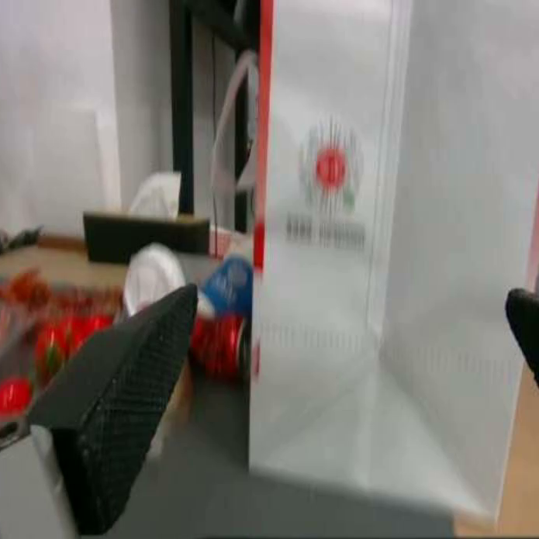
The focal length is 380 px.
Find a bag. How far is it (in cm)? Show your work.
Pixel: (406, 111)
Endpoints: (255, 250), (537, 259)
Size in the image = √((537 - 255)² + (259 - 250)²) = 282 px
Real size ≈ 18.2 cm
Distance = focal length · real size / size in the image = 380 · 18.2 / 282 = 24.5 cm
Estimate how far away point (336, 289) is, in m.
0.264
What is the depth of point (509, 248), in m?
0.229
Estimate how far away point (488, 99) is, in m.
0.220
